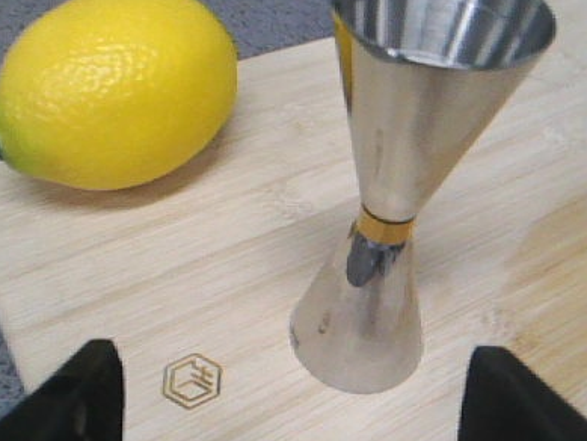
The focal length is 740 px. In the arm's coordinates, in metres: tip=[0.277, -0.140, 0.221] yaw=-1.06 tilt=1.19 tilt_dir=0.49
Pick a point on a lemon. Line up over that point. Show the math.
Lemon: at (115, 85)
Where the gripper would land: below the picture
Offset right in the picture ≈ -0.054 m
Offset up in the picture ≈ 0.124 m
Picture right, in the arm's axes = (cos(yaw), sin(yaw)) = (cos(-1.06), sin(-1.06)) = (0.489, -0.872)
Picture up, in the arm's axes = (-sin(yaw), cos(yaw)) = (0.872, 0.489)
Move = offset right × picture right + offset up × picture up = -0.054 × (0.489, -0.872) + 0.124 × (0.872, 0.489) = (0.082, 0.108) m
Target = tip + move = (0.277, -0.140) + (0.082, 0.108) = (0.359, -0.032) m
Length of the move = √(0.082² + 0.108²) = 0.136 m
Lined up already (within 0.02 m)? 0.136 ≥ 0.02, so no
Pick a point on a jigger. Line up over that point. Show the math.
Jigger: at (441, 32)
Where the gripper would land: below the picture
Offset right in the picture ≈ 0.029 m
Offset up in the picture ≈ 0.083 m
Picture right, in the arm's axes = (cos(yaw), sin(yaw)) = (cos(-1.06), sin(-1.06)) = (0.489, -0.872)
Picture up, in the arm's axes = (-sin(yaw), cos(yaw)) = (0.872, 0.489)
Move = offset right × picture right + offset up × picture up = 0.029 × (0.489, -0.872) + 0.083 × (0.872, 0.489) = (0.087, 0.015) m
Target = tip + move = (0.277, -0.140) + (0.087, 0.015) = (0.364, -0.125) m
Length of the move = √(0.087² + 0.015²) = 0.088 m
Lined up already (within 0.02 m)? 0.088 ≥ 0.02, so no
